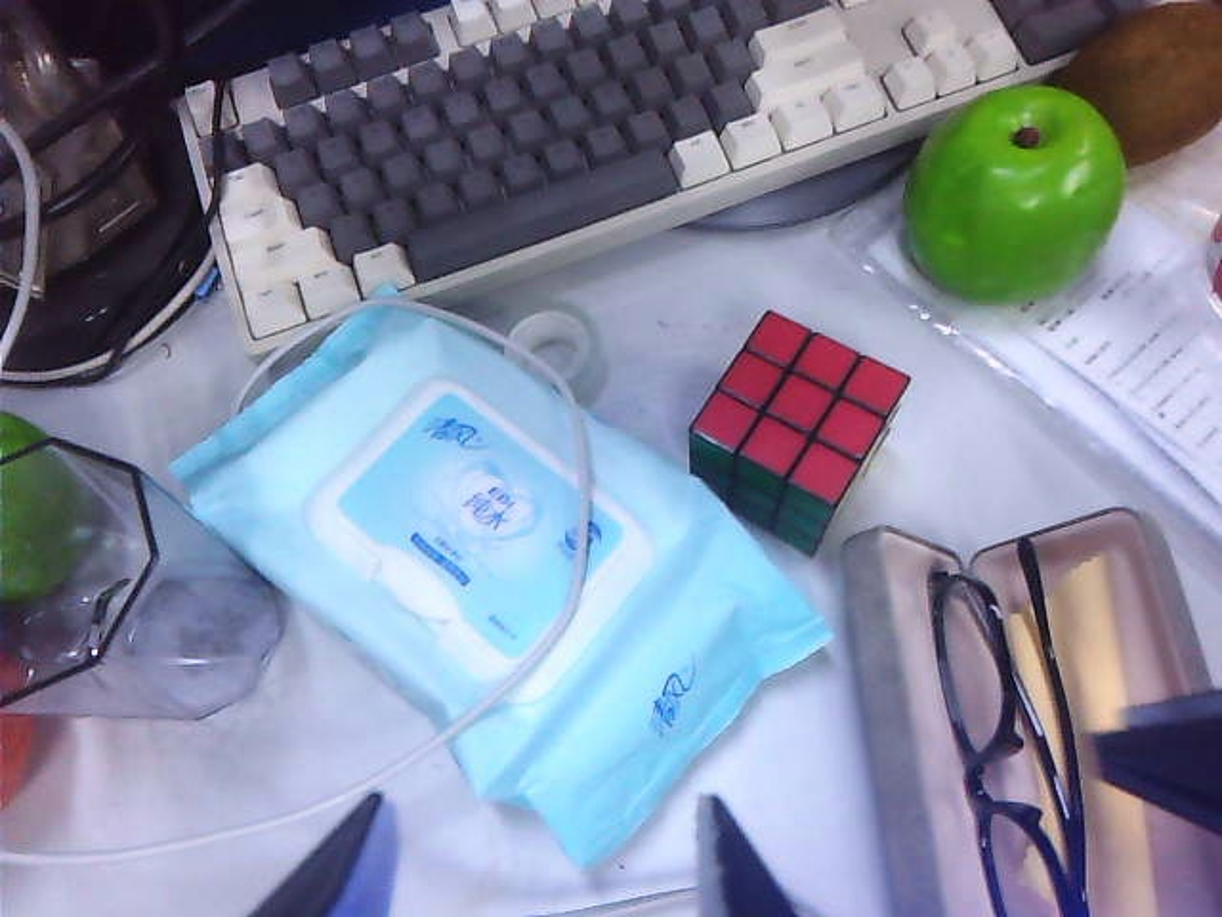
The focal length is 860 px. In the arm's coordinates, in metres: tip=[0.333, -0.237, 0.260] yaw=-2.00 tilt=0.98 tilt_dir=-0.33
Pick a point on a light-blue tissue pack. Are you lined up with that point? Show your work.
Light-blue tissue pack: pixel (478, 572)
Spot straight below the gripper: (681, 874)
Error right in the picture ≈ -0.067 m
Error up in the picture ≈ 0.093 m
Picture right, in the arm's axes = (cos(yaw), sin(yaw)) = (cos(-2.00), sin(-2.00)) = (-0.416, -0.909)
Picture up, in the arm's axes = (-sin(yaw), cos(yaw)) = (0.909, -0.416)
Move = error right · picture right + error up · picture up = -0.067 · (-0.416, -0.909) + 0.093 · (0.909, -0.416) = (0.112, 0.022) m
Goal = tip + move = (0.333, -0.237) + (0.112, 0.022) = (0.445, -0.215) m
Distance to move = √(0.112² + 0.022²) = 0.114 m
Lined up (within 0.02 m)? 0.114 ≥ 0.02, so no
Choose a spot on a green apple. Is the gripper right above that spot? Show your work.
Green apple: pixel (1012, 193)
Spot straight below the gripper: (681, 874)
Error right in the picture ≈ 0.125 m
Error up in the picture ≈ 0.222 m
Picture right, in the arm's axes = (cos(yaw), sin(yaw)) = (cos(-2.00), sin(-2.00)) = (-0.416, -0.909)
Picture up, in the arm's axes = (-sin(yaw), cos(yaw)) = (0.909, -0.416)
Move = error right · picture right + error up · picture up = 0.125 · (-0.416, -0.909) + 0.222 · (0.909, -0.416) = (0.150, -0.206) m
Goal = tip + move = (0.333, -0.237) + (0.150, -0.206) = (0.483, -0.443) m
Distance to move = √(0.150² + (-0.206)²) = 0.255 m
Lined up (within 0.02 m)? 0.255 ≥ 0.02, so no
